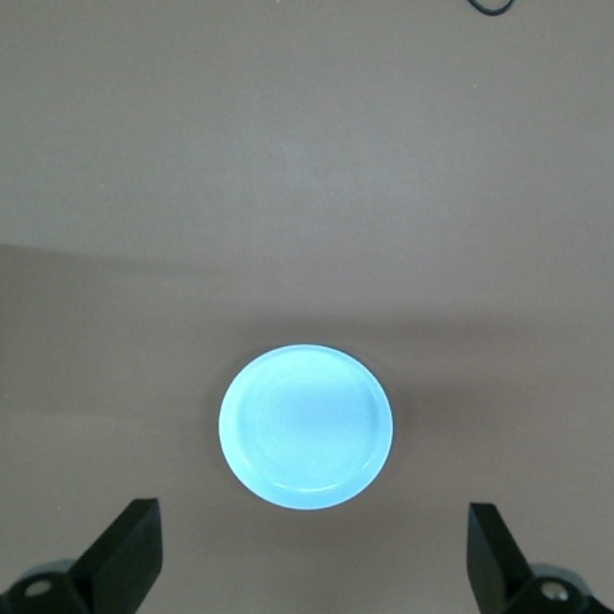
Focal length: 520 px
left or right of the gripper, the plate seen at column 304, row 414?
Left
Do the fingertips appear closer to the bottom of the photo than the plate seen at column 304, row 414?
Yes
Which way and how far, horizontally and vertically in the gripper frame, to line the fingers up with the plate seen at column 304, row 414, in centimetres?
Left 4.0 cm, down 8.4 cm
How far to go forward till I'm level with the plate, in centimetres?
40.1 cm
